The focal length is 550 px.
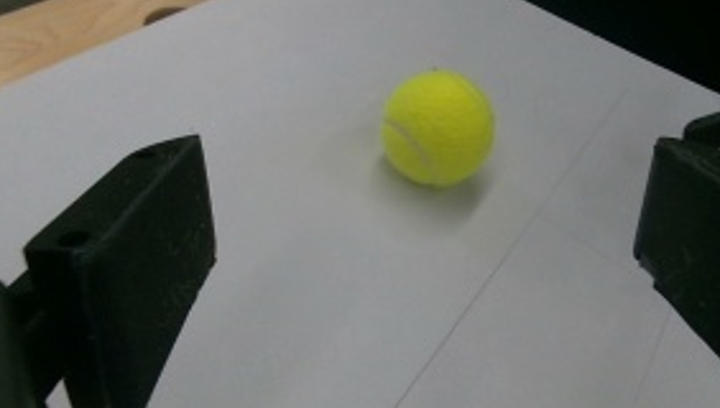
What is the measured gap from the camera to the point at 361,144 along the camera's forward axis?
0.357m

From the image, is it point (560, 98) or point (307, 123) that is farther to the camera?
point (560, 98)

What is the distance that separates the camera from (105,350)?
7.3 centimetres

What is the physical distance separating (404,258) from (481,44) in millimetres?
244

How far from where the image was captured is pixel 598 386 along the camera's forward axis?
10.40 inches

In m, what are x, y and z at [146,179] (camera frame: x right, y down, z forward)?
(-0.032, -0.004, 0.086)

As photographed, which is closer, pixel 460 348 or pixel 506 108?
pixel 460 348

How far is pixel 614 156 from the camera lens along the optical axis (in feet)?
1.275

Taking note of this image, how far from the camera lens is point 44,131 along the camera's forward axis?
32.7cm

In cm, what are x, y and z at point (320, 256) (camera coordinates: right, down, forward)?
(-2.0, 2.8, 29.3)

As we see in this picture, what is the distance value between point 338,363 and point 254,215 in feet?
0.320

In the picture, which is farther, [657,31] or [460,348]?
[657,31]

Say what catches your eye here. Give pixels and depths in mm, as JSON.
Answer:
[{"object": "ball", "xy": [437, 126], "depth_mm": 295}]

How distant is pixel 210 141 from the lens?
34.0 centimetres

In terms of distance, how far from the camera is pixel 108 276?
7.2 centimetres

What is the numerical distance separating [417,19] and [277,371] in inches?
13.29

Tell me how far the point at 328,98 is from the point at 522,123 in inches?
5.58

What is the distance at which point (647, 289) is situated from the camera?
31.1 centimetres
